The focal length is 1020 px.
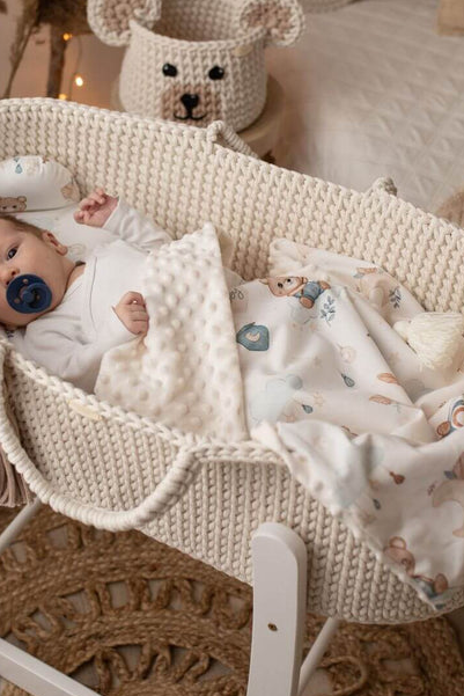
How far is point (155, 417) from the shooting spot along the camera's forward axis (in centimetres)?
117

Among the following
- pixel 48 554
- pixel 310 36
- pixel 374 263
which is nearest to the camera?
pixel 374 263

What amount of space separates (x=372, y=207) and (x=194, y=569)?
2.04 feet

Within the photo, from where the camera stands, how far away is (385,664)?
146 cm

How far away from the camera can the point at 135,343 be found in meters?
1.22

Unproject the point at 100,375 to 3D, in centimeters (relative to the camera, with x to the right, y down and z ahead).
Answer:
(-15, 3, 119)

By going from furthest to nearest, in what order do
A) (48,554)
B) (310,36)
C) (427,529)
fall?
1. (310,36)
2. (48,554)
3. (427,529)

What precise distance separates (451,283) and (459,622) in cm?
55

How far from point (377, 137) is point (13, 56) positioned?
2.21 ft

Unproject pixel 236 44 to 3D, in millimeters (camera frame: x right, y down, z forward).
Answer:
(8, -492, 1636)

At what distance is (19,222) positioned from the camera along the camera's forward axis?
137 centimetres

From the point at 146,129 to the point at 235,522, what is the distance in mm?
591

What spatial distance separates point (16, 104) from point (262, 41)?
1.61ft

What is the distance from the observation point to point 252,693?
113cm

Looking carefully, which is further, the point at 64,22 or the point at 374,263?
the point at 64,22

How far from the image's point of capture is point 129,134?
4.55 ft

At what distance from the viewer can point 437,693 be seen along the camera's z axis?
4.68ft

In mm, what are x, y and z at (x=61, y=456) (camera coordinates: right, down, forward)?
(-184, 117, 1106)

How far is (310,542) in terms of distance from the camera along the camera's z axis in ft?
3.29

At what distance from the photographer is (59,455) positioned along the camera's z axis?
1107 millimetres

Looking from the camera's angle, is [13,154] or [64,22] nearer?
[13,154]

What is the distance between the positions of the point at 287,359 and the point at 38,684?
561 millimetres

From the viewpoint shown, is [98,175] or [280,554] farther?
[98,175]
